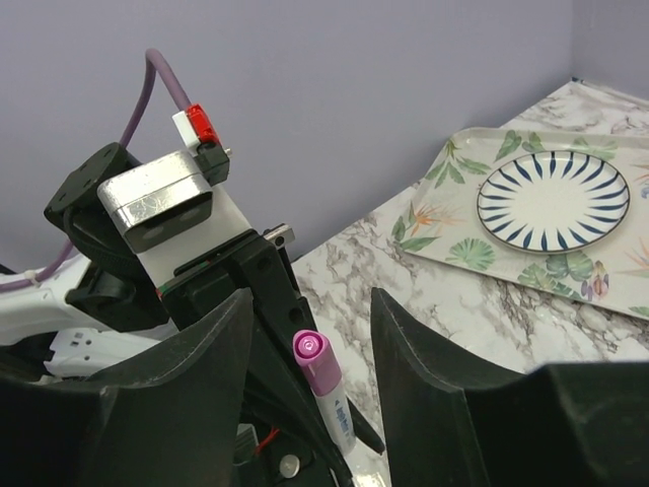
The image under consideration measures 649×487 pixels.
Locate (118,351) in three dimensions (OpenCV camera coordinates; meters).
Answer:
(-0.248, 0.126, 0.469)

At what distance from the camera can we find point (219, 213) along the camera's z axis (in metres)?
0.209

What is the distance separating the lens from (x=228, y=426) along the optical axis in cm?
10.8

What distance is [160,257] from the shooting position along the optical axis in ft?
0.653

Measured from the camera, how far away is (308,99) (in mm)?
631

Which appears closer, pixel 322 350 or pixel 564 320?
pixel 322 350

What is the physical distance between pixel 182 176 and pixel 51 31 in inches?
17.80

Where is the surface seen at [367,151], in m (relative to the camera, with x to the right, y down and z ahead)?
(0.074, -0.172, 0.730)

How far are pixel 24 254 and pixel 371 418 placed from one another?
57.8 centimetres

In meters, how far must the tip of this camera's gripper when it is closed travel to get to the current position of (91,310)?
0.247

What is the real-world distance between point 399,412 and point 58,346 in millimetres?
498

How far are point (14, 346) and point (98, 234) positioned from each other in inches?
12.25

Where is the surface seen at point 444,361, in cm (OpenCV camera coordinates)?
(2.4, 2.3, 8.0)

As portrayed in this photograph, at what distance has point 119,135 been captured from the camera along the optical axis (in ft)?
1.831

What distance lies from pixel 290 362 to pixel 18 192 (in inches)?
22.13

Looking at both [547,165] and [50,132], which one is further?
[547,165]

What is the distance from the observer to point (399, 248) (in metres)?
0.689

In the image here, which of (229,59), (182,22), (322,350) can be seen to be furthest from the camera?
(229,59)

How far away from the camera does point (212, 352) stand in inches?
3.70

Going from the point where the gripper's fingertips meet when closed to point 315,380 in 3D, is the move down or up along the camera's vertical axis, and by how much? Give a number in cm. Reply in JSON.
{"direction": "down", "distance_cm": 2.8}

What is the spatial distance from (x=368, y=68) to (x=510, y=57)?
28.8 centimetres

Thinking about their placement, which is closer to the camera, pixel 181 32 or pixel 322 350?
pixel 322 350

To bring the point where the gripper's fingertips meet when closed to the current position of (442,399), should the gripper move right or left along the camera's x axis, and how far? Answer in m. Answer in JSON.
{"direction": "right", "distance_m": 0.022}

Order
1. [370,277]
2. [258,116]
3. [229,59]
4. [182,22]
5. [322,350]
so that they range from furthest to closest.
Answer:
[370,277] → [258,116] → [229,59] → [182,22] → [322,350]

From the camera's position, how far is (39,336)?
0.449 m

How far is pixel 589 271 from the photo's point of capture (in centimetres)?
52.6

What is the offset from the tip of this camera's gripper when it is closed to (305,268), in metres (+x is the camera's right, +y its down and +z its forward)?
(-0.034, 0.023, 0.605)
